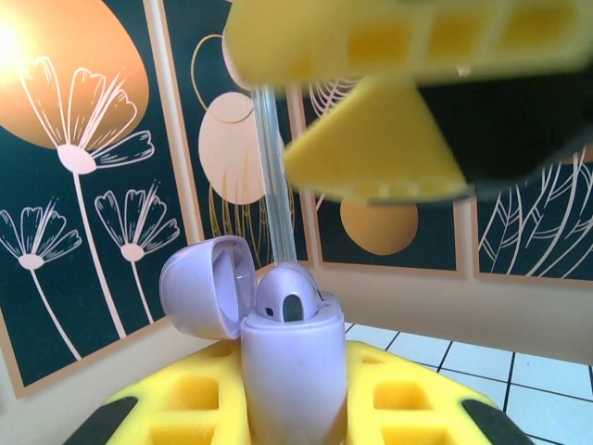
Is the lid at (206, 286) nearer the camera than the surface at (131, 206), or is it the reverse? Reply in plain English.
The lid at (206, 286), it seems.
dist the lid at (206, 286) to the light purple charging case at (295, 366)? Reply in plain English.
0.8 inches or so.
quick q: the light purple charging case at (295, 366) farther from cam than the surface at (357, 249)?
no
